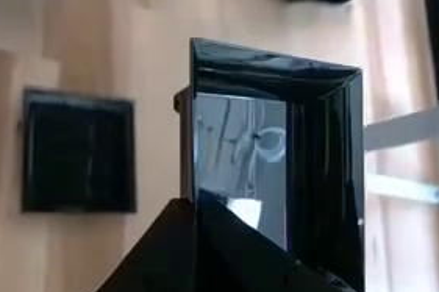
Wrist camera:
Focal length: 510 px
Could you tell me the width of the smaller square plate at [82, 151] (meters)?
0.059 m

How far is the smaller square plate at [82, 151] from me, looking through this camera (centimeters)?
26.7 cm

